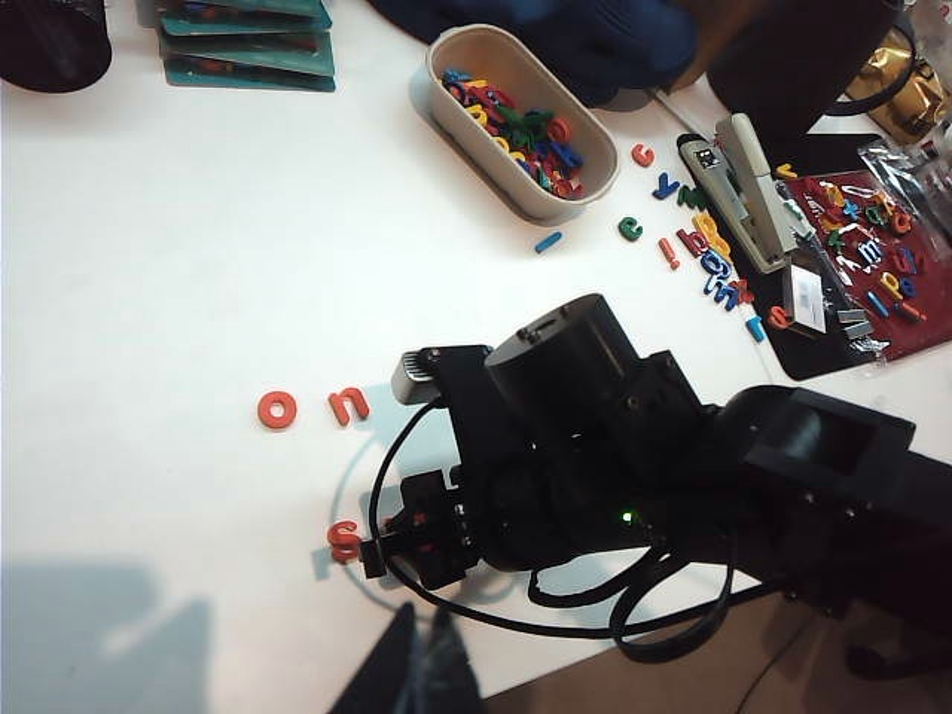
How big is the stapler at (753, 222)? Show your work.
True span: about 15.0 cm
Opposite edges: (716, 138), (774, 270)
Apparent span = sqrt((774 - 716)^2 + (270 - 138)^2) = 144 px
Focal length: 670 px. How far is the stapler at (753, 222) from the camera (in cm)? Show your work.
Depth = focal length * true span / apparent span = 670 * 15.0 / 144 = 69.8 cm
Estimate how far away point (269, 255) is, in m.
0.488
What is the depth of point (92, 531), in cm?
37.9
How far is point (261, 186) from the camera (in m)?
0.508
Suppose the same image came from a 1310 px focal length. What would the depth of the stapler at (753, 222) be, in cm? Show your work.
Depth = focal length * true span / apparent span = 1310 * 15.0 / 144 = 136.5 cm
